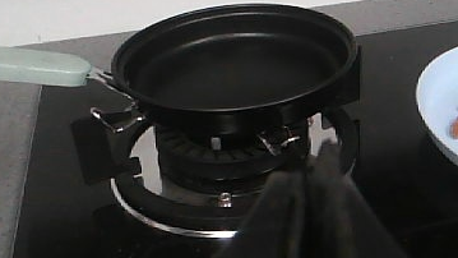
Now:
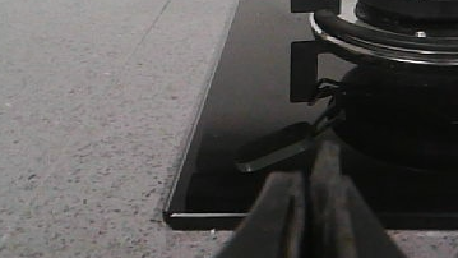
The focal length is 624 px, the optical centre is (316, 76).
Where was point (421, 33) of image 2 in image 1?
[225, 196]
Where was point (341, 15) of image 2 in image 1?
[142, 175]
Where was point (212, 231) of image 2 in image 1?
out of view
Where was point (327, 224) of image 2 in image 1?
on the gripper
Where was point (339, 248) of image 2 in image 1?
on the gripper
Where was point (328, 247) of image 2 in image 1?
on the gripper
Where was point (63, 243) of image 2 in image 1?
out of view
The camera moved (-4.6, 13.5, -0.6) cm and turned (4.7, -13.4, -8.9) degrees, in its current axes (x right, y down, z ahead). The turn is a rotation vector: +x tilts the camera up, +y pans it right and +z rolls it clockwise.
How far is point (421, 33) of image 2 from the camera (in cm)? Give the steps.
Match in image 1: (225, 196)
Lens distortion: small
Corrected for the turn = (225, 196) rotated by (-4.7, 13.4, 8.9) degrees = (349, 244)
Shift in y = 244 - 33 = 211 px
Pixels from centre = 244 - 76 = 168 px
Depth = (focal length · move down - pixels from centre · move ahead) / shift = (624 · 13.5 - 168 · (-0.6)) / 211 = (8424 - (-100.8)) / 211 = 8524.8 / 211 = 40.4 cm
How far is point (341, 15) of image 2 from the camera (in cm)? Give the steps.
Match in image 1: (142, 175)
Lens distortion: small
Corrected for the turn = (142, 175) rotated by (-4.7, 13.4, 8.9) degrees = (274, 207)
Shift in y = 207 - 15 = 192 px
Pixels from centre = 207 - 76 = 131 px
Depth = (focal length · move down - pixels from centre · move ahead) / shift = (624 · 13.5 - 131 · (-0.6)) / 192 = (8424 - (-78.6)) / 192 = 8502.6 / 192 = 44.3 cm
